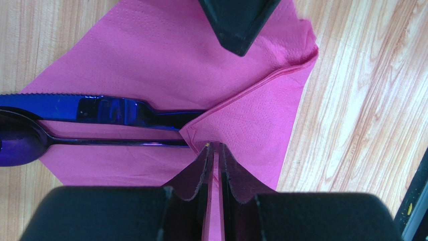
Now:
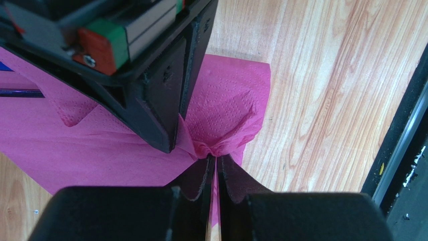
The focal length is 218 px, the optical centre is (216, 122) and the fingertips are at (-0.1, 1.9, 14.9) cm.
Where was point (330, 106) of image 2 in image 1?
[356, 151]
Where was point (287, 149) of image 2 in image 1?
[313, 189]
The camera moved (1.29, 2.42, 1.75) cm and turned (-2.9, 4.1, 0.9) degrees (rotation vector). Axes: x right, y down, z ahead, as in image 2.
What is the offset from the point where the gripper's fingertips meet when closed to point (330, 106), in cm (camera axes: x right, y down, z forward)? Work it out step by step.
Match in image 1: (356, 151)
Lens distortion: small
Without the rotation = (356, 151) rotated by (2.9, -4.1, -0.9) degrees = (335, 137)
Shift in y = 137 − 106 = 31 px
Pixels from centre = 137 − 122 = 15 px
Depth = (focal length × move down − pixels from centre × move ahead) / shift = (218 × 2.42 − 15 × 1.75) / 31 = (527.56 − 26.25) / 31 = 501.31 / 31 = 16.2 cm
Right of the camera = (x − centre x) × depth / focal length = (330 − 216) × 16.2 / 218 = 8.5 cm
Down from the camera = (y − centre y) × depth / focal length = (106 − 122) × 16.2 / 218 = -1.2 cm
From the fingertips = (right, down, depth) − fingertips = (8.5, -1.2, 16.2) − (-0.1, 1.9, 14.9) = (8.6, -3.1, 1.3) cm
Would closing now pinch that exact spot? no
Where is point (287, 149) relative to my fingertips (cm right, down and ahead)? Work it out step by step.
Match in image 1: (313, 189)
Lens distortion: small
Without the rotation = (313, 189) rotated by (2.9, -4.1, -0.9) degrees = (295, 174)
Shift in y = 174 − 149 = 25 px
Pixels from centre = 174 − 122 = 52 px
Depth = (focal length × move down − pixels from centre × move ahead) / shift = (218 × 2.42 − 52 × 1.75) / 25 = (527.56 − 91) / 25 = 436.56 / 25 = 17.5 cm
Right of the camera = (x − centre x) × depth / focal length = (287 − 216) × 17.5 / 218 = 5.7 cm
Down from the camera = (y − centre y) × depth / focal length = (149 − 122) × 17.5 / 218 = 2.2 cm
From the fingertips = (right, down, depth) − fingertips = (5.7, 2.2, 17.5) − (-0.1, 1.9, 14.9) = (5.8, 0.3, 2.6) cm
Would closing now pinch that exact spot? no
